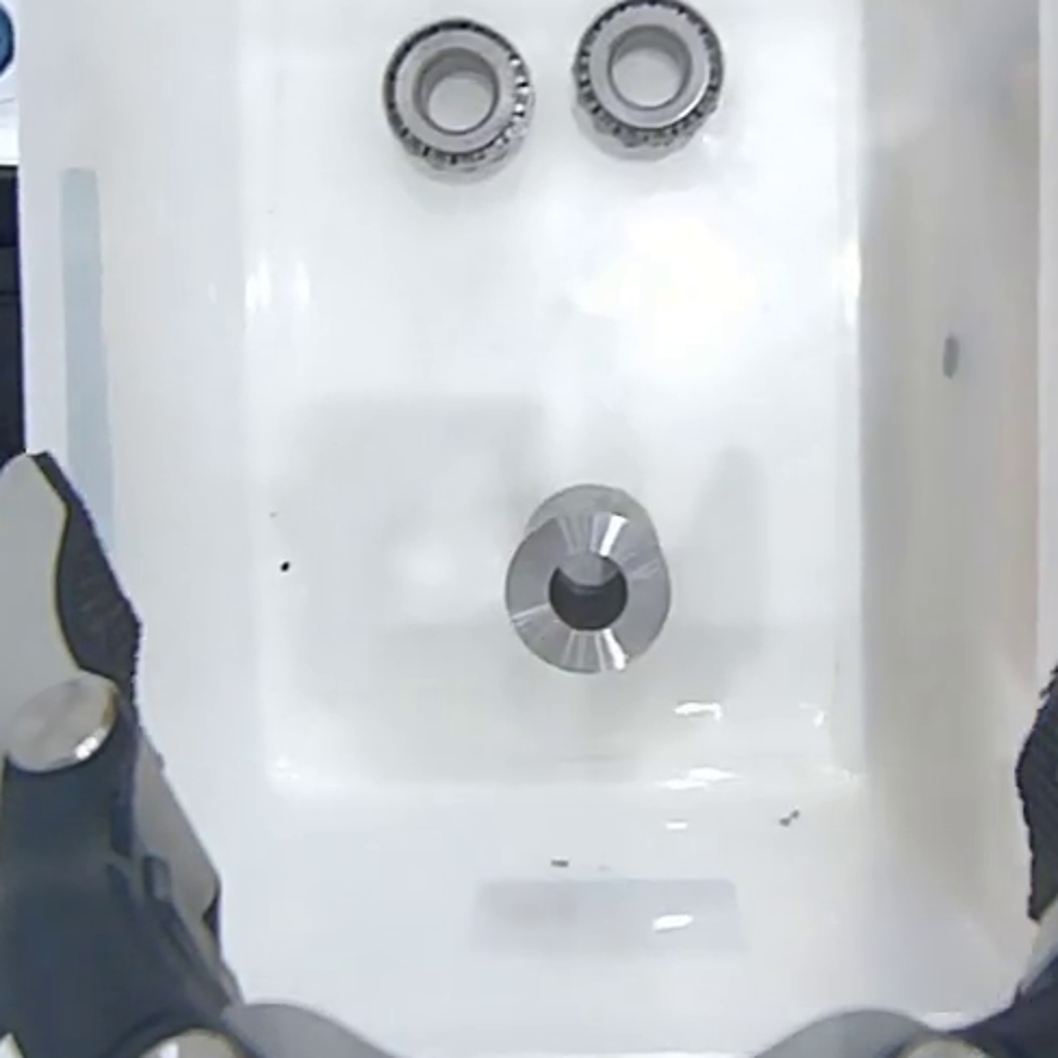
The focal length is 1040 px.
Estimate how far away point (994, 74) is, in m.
0.209
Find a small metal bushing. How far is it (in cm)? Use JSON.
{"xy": [644, 63], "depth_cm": 27.3}
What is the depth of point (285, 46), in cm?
28.0
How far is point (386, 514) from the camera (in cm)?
28.4
